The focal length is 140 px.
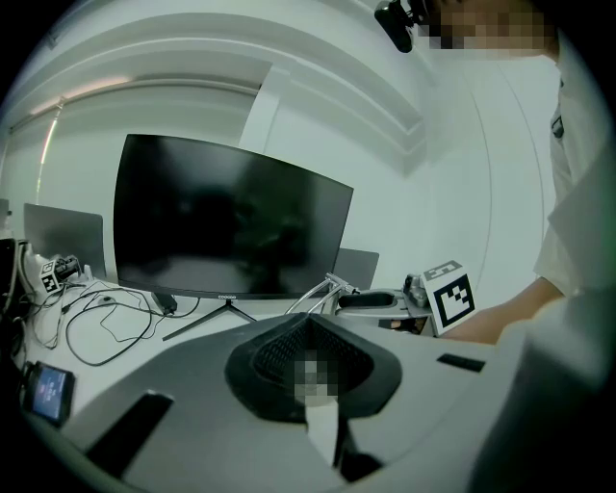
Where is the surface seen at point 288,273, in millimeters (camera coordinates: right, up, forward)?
(-55, -79, 392)

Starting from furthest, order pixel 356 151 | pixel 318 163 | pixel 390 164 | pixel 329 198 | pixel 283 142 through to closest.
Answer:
pixel 390 164 → pixel 356 151 → pixel 318 163 → pixel 283 142 → pixel 329 198

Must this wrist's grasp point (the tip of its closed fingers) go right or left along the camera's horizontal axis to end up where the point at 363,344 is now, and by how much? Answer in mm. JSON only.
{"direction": "right", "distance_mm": 20}

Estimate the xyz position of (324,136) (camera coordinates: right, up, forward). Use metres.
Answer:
(0.074, 0.496, 0.567)

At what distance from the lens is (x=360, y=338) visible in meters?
0.069

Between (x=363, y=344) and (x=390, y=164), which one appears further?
(x=390, y=164)

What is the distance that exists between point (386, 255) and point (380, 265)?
7.4 centimetres

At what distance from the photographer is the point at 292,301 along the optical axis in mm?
567

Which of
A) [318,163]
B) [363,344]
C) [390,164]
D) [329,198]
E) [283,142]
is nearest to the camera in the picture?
[363,344]

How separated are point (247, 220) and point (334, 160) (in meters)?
0.517

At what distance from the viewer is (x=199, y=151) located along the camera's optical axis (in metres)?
0.229

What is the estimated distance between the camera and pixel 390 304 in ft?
0.637

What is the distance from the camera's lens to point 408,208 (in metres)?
0.835

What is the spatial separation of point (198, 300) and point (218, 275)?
0.116 m

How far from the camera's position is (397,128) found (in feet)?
2.429

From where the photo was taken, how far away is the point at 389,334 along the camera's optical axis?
7.0 cm

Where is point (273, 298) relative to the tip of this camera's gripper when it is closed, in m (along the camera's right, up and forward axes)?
(-0.106, -0.097, 0.284)

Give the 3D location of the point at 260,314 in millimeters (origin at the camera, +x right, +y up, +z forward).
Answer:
(-160, -231, 445)

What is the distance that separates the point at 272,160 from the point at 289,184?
0.068 meters

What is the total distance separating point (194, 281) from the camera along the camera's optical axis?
29.1 cm

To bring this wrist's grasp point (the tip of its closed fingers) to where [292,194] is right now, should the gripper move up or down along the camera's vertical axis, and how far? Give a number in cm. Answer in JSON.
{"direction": "up", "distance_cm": 17.9}

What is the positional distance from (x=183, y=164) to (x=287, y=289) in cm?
39.9

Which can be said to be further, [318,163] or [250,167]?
[318,163]

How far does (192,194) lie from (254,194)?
136mm

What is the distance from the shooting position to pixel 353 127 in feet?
2.011

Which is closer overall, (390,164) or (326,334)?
(326,334)

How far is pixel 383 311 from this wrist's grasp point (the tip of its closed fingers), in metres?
0.116
